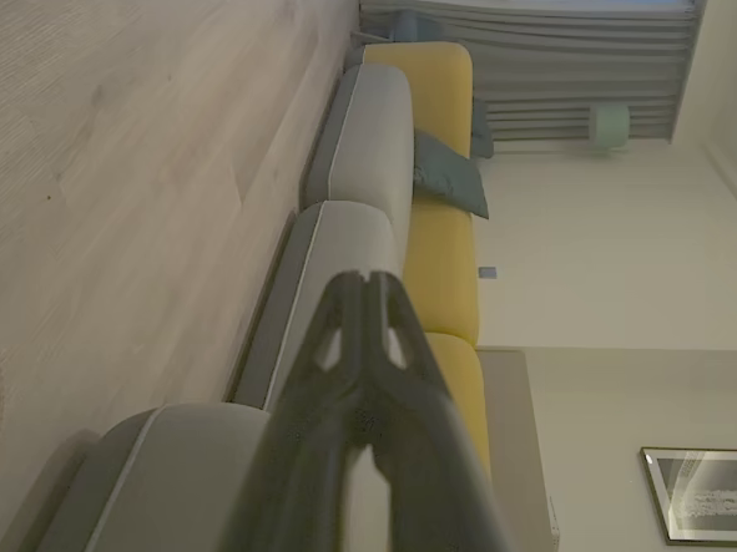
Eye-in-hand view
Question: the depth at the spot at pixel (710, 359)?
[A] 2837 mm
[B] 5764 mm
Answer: A

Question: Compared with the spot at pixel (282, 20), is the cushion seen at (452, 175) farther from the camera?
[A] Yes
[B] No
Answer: A

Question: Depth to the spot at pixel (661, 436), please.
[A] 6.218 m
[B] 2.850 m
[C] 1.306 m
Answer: B

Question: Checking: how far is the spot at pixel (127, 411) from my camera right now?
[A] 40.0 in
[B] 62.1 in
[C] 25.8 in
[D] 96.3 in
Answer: A

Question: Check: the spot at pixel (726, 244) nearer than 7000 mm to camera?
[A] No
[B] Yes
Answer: B

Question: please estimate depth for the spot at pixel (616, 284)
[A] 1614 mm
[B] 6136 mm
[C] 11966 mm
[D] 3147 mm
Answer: D

